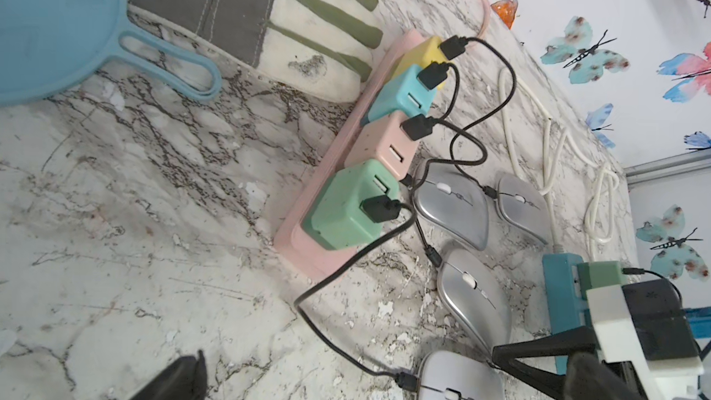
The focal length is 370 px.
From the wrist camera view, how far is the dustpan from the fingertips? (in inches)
8
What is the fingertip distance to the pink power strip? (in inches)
5
